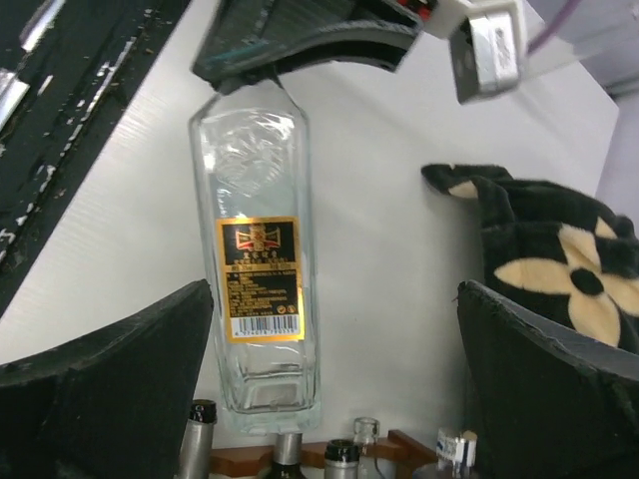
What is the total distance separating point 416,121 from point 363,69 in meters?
0.100

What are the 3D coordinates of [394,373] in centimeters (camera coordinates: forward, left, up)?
(55.1, -9.8, -17.3)

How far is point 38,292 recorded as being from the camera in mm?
384

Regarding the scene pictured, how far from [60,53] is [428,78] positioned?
431mm

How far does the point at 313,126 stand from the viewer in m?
0.506

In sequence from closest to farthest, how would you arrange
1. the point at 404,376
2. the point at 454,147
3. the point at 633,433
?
the point at 633,433 < the point at 404,376 < the point at 454,147

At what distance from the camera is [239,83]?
25.5 centimetres

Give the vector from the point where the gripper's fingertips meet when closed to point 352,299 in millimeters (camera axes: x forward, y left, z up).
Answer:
(376, -36, -56)

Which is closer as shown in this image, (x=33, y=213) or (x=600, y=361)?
(x=600, y=361)

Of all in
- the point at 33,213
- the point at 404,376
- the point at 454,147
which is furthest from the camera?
the point at 454,147

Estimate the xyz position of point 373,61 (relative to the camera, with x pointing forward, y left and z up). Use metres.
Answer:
(0.273, -0.035, 0.113)

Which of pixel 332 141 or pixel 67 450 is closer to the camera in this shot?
pixel 67 450

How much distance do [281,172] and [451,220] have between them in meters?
0.420

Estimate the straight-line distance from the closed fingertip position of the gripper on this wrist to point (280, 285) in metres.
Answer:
0.092

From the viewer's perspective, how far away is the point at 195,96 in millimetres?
447

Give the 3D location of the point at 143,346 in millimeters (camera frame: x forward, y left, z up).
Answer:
(98, 39, -24)

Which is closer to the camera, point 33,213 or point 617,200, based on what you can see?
point 33,213

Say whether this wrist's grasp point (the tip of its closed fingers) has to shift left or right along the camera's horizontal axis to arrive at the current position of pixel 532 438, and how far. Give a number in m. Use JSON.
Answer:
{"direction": "right", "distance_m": 0.041}

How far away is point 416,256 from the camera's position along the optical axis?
0.571 m

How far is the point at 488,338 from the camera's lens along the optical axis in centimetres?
11.7

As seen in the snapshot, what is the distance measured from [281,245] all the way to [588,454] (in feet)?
0.596

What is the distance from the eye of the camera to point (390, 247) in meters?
0.552

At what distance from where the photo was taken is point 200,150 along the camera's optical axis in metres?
0.234

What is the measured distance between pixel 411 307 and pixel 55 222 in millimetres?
411

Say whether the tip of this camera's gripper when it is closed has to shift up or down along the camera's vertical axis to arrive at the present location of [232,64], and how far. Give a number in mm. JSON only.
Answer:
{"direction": "up", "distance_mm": 112}

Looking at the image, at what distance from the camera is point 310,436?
495mm

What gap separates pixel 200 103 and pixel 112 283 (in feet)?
0.653
